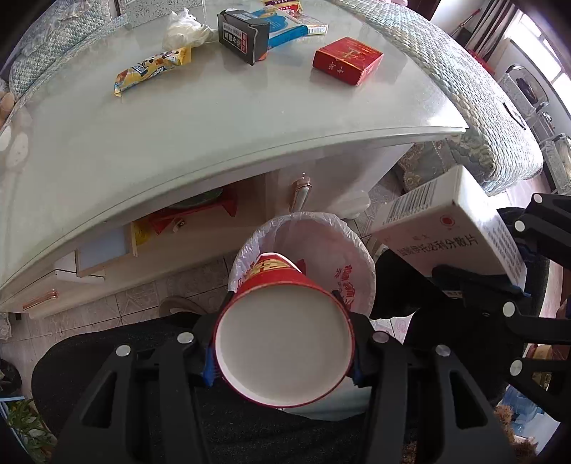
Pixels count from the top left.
What's the depth to the spot at pixel (167, 115)?
Answer: approximately 0.161 meters
How far is the red packet at (348, 60) from where the picture was taken?
Answer: approximately 0.164 meters
Give a pixel on the red paper cup, and its distance along the optical axis in m.
Answer: (285, 342), 0.075 meters
